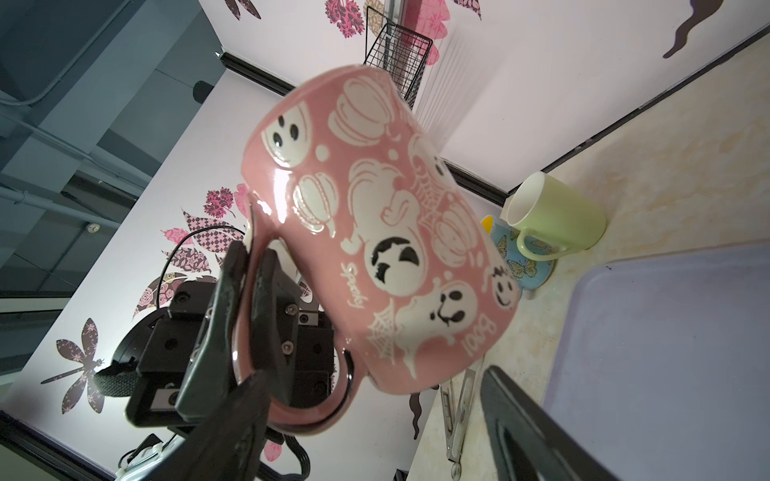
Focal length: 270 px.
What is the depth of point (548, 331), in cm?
39.2
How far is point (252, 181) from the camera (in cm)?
10.9
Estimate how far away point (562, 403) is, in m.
0.316
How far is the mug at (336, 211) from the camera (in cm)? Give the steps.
Actual span ~ 11.1 cm
Endpoints: (290, 93), (408, 393)
Span in the image = sqrt((408 - 290)**2 + (393 - 93)**2) = 322 px
Distance from the camera = focal length * actual span / span in the image = 270 * 11.1 / 322 = 9.3 cm
